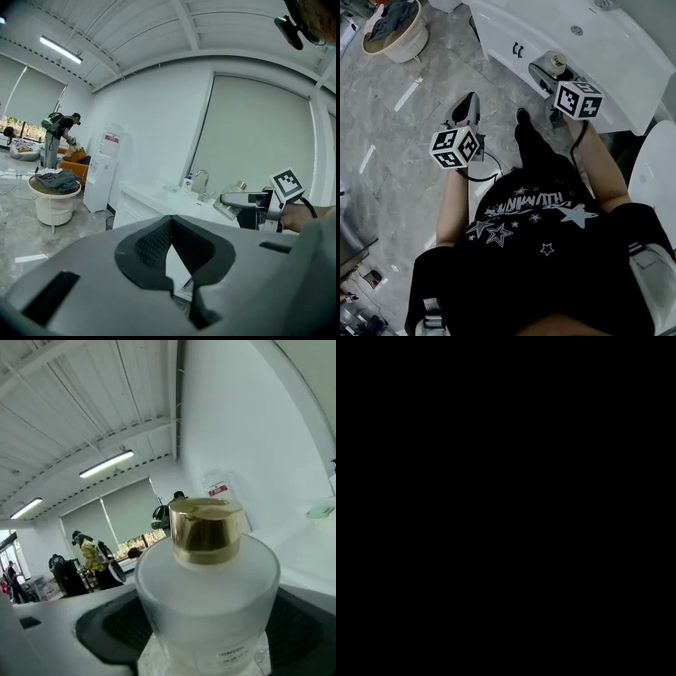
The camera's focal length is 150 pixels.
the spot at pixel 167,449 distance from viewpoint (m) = 4.14
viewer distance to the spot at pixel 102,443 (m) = 2.81
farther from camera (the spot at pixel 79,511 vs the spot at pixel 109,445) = spot at pixel 79,511
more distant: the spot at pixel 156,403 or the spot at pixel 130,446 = spot at pixel 130,446
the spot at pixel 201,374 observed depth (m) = 1.17
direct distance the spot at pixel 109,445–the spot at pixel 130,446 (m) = 0.62
